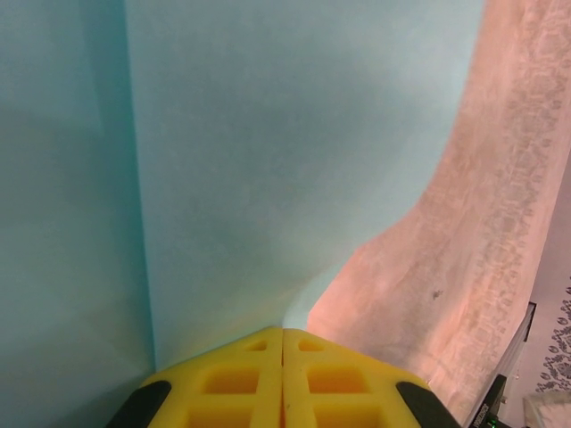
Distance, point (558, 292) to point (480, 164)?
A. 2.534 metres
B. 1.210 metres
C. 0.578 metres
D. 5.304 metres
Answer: C.
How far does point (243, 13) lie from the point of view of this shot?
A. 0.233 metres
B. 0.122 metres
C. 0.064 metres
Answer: C.
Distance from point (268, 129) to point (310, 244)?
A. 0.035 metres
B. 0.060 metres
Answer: A.
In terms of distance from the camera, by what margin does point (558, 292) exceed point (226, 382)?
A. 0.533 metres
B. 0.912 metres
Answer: A.
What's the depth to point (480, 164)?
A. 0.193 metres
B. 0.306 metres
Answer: A.
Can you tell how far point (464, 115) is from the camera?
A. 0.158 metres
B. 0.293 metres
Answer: A.
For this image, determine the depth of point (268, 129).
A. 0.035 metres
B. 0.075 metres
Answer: B.
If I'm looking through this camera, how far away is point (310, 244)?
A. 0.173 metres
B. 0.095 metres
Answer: B.
